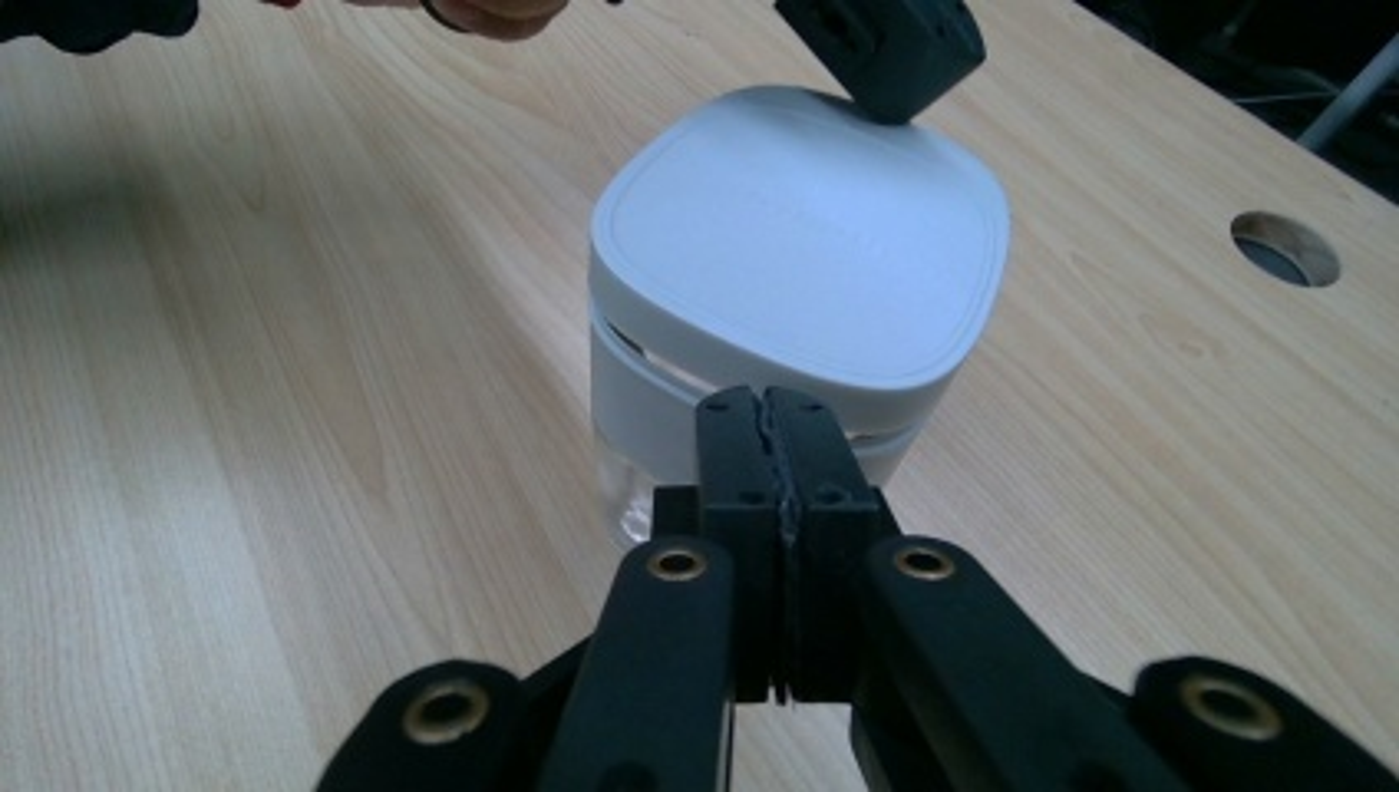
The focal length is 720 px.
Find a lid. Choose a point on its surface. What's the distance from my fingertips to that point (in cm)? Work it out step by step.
Where the fingertips would meet: pixel (755, 437), depth ≈ 11.2 cm
Lid: pixel (803, 226), depth ≈ 13.3 cm
Forward = object depth − fingertip depth = 13.3 − 11.2 = 2.1 cm
Right of the fingertips ≈ 1.1 cm
Down from the fingertips ≈ -3.8 cm
Distance = √(forward² + right² + down²) = √(2.1² + 1.1² + (-3.8)²) = 4.5 cm
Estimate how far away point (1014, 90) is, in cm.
38.9
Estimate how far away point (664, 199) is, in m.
0.126
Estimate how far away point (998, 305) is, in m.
0.298
